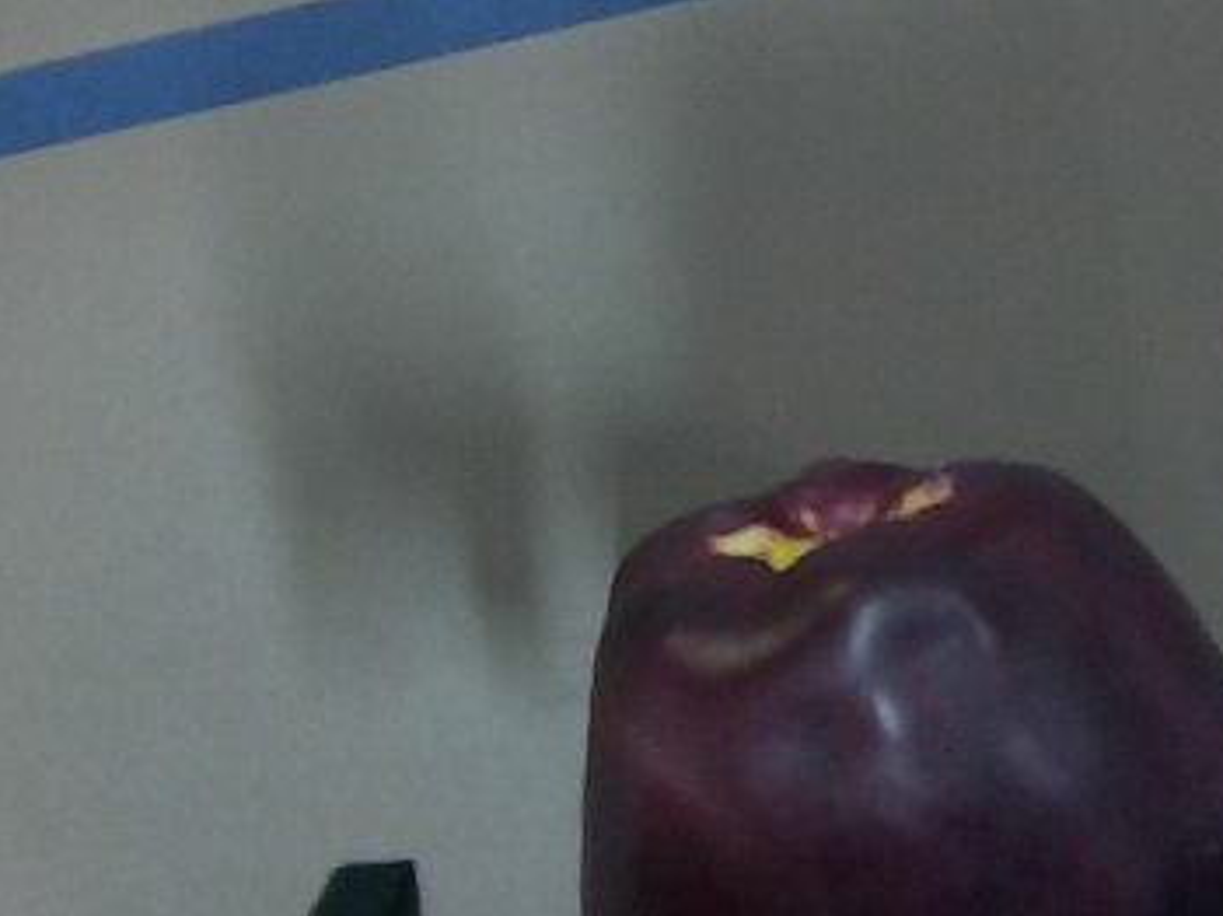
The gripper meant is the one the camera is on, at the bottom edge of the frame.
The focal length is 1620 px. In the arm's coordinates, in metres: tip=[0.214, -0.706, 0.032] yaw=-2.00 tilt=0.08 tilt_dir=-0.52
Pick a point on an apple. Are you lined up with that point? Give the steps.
Apple: pixel (955, 833)
Spot straight below the gripper: (907, 892)
Error right in the picture ≈ 0.004 m
Error up in the picture ≈ 0.008 m
Picture right, in the arm's axes = (cos(yaw), sin(yaw)) = (cos(-2.00), sin(-2.00)) = (-0.416, -0.909)
Picture up, in the arm's axes = (-sin(yaw), cos(yaw)) = (0.909, -0.416)
Move = error right * picture right + error up * picture up = 0.004 * (-0.416, -0.909) + 0.008 * (0.909, -0.416) = (0.006, -0.007) m
Target = tip + move = (0.214, -0.706) + (0.006, -0.007) = (0.220, -0.713) m
Distance to move = sqrt(0.006^2 + (-0.007)^2) = 0.009 m
Lined up (within 0.02 m)? 0.009 < 0.02, so yes
